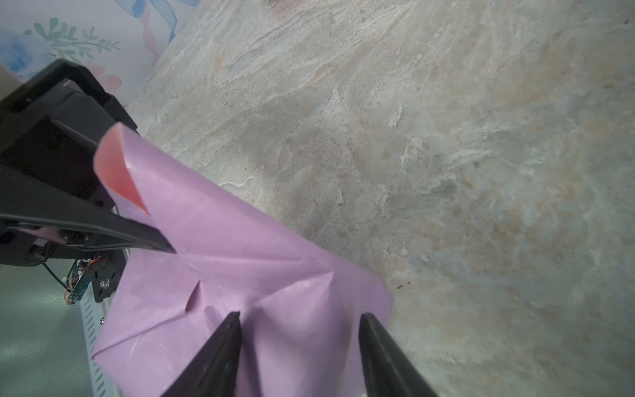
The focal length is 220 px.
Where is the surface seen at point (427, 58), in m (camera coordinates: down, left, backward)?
(-0.132, -0.127, -0.224)

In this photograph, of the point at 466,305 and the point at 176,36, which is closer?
the point at 466,305

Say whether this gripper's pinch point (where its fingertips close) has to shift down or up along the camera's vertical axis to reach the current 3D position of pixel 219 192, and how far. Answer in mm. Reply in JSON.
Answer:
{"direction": "up", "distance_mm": 53}

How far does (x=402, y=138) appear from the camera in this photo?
215 mm

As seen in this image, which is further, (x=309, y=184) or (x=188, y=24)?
(x=188, y=24)

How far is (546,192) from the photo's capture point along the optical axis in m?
0.161

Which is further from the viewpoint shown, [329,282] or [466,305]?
[466,305]

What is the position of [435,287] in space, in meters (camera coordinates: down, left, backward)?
(0.066, -0.106, -0.175)

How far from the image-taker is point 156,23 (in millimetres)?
504

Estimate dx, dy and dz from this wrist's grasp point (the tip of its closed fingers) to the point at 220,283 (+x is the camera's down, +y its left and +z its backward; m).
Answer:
(-0.017, 0.033, 0.000)

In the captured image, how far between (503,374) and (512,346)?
0.059 ft

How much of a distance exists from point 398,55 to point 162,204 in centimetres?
26.5

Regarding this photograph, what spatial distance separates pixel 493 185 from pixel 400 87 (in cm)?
12.2

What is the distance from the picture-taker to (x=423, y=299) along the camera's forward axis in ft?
0.578

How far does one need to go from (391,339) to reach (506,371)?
5.60 inches

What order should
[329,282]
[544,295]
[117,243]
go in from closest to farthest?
[329,282] < [117,243] < [544,295]

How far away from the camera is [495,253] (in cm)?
16.4

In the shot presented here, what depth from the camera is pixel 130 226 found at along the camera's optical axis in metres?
0.108

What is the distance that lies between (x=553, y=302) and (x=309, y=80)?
292 millimetres

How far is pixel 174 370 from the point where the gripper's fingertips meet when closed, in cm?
6.1

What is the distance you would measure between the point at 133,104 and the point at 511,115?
63.3 cm

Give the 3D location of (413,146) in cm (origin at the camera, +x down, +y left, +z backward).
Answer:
(-4.6, -10.5, -20.9)

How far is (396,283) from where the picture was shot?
187 mm

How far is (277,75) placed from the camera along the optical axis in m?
0.313

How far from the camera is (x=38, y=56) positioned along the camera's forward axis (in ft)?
1.395

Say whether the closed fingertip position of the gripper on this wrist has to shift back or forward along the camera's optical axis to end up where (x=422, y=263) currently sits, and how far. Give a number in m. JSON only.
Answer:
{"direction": "forward", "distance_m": 0.088}

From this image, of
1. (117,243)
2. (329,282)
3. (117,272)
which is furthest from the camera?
(117,272)
